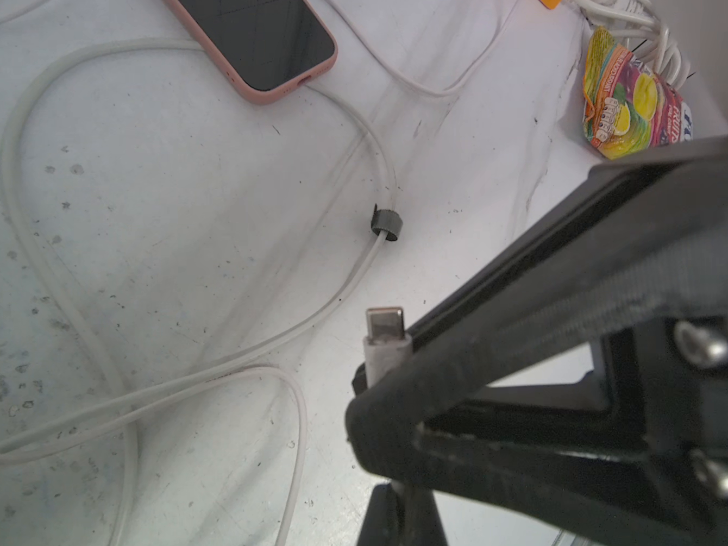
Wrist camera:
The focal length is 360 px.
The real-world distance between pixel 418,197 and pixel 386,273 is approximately 6 centimetres.
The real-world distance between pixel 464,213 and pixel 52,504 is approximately 26 centimetres.
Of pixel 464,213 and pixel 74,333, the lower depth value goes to pixel 74,333.
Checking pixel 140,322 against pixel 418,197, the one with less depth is pixel 140,322.
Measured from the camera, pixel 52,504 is 16 centimetres away.
